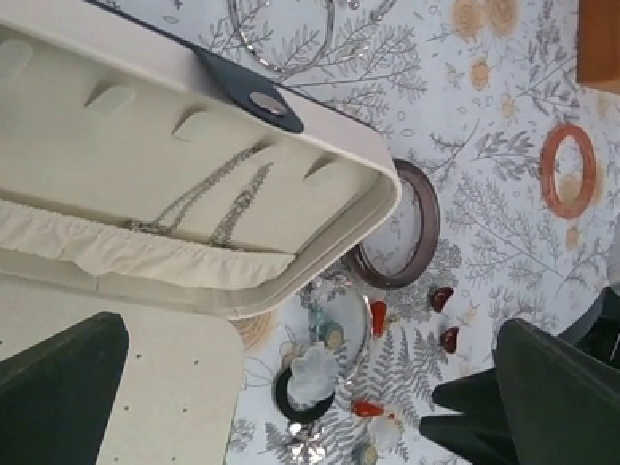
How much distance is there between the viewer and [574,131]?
19.64 inches

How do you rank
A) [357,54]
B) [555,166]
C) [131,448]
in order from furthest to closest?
[555,166] → [357,54] → [131,448]

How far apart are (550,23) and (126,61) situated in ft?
1.36

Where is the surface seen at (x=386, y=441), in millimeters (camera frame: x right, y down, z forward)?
(47, 129, 377)

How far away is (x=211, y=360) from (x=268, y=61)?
0.502 feet

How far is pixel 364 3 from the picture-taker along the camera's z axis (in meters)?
0.35

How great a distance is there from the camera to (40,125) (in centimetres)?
17.4

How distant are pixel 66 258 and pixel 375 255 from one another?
19.3 cm

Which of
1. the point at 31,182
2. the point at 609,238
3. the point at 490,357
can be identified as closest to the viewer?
the point at 31,182

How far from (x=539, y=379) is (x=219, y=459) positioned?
0.607ft

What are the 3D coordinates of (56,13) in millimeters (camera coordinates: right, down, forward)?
(-58, -50, 143)

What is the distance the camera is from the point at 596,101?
0.52 meters

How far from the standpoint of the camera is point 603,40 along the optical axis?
484 mm

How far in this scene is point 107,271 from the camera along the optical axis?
23.3 cm

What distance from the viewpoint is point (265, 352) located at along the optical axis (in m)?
0.32

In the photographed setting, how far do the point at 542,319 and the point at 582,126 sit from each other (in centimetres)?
16.4

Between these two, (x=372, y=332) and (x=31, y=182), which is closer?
(x=31, y=182)

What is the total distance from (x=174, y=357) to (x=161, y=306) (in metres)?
0.02

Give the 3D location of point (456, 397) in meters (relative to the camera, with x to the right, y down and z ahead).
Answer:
(0.078, 0.088, 0.327)

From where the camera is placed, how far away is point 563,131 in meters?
0.49

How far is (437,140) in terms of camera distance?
1.312ft

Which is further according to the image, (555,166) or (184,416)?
(555,166)

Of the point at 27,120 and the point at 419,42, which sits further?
the point at 419,42
